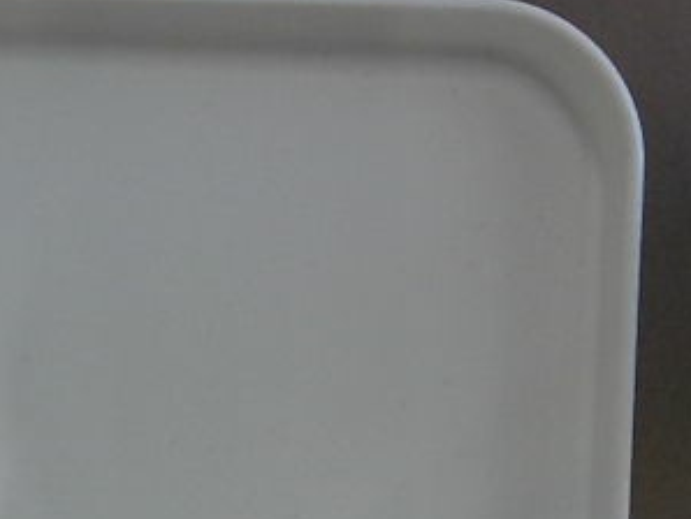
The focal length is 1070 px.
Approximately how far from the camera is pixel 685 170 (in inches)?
9.11

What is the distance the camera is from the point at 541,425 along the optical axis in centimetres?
22.8

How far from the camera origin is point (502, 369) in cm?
23.0

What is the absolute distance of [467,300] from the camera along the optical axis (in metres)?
0.232

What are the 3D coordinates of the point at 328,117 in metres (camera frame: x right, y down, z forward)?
(-0.004, -0.032, 0.239)

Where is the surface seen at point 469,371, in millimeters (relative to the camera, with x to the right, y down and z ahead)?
(27, 24, 231)

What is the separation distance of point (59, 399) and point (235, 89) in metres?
0.081

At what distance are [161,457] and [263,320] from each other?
0.038 m

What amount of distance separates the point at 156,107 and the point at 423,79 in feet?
0.199

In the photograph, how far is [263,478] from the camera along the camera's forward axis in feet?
0.768

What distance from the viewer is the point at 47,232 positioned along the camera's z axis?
24.4 cm

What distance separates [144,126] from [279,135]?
1.22 inches

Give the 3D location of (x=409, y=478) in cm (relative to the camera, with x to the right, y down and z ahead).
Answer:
(1.4, 4.7, 23.1)

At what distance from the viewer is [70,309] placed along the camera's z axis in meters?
0.242

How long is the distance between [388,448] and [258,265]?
49mm

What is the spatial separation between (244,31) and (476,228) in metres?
0.068

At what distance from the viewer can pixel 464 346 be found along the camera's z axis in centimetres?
23.1

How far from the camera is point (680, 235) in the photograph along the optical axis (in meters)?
0.230
